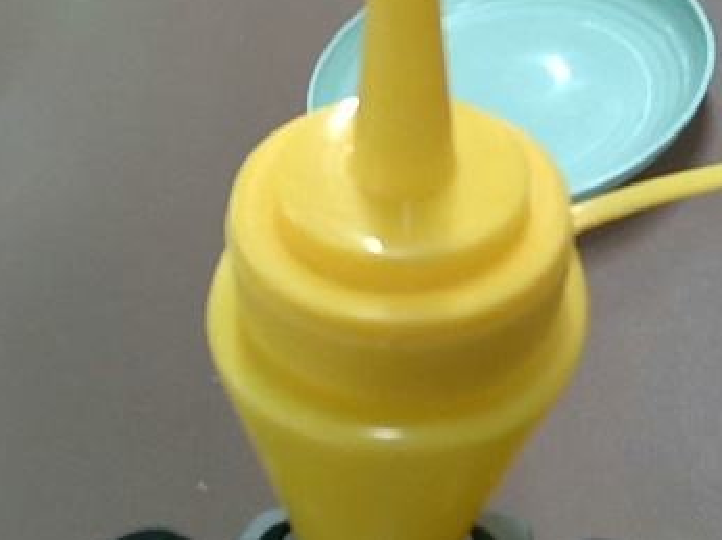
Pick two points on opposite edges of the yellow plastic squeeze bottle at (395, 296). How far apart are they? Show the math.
True size ~ 4.7 cm
Endpoints: (227, 208), (565, 386)
Size in pixels = sqrt((565 - 227)**2 + (386 - 208)**2) = 382 px
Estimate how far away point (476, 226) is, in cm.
8.7
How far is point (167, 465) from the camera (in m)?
0.308
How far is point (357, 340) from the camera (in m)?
0.082
